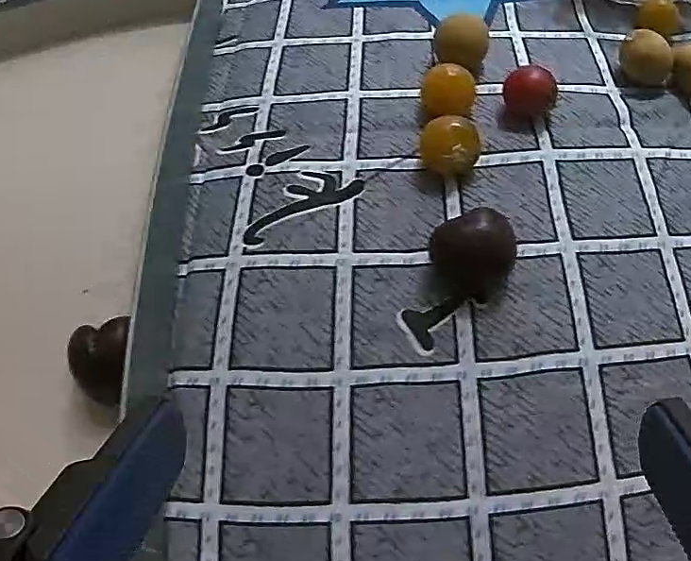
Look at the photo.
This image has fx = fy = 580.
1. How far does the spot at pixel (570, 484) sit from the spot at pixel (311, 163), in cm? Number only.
14.8
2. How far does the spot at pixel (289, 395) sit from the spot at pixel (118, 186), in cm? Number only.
11.8
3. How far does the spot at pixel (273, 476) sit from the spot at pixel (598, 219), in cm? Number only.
14.3
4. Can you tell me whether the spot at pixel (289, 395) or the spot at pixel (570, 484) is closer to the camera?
spot at pixel (570, 484)
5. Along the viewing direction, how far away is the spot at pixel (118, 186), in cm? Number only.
22.8
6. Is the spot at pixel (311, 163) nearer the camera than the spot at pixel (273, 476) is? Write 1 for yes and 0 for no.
0
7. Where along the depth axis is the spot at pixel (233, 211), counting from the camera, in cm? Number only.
21.4
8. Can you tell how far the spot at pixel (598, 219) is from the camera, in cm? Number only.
19.8
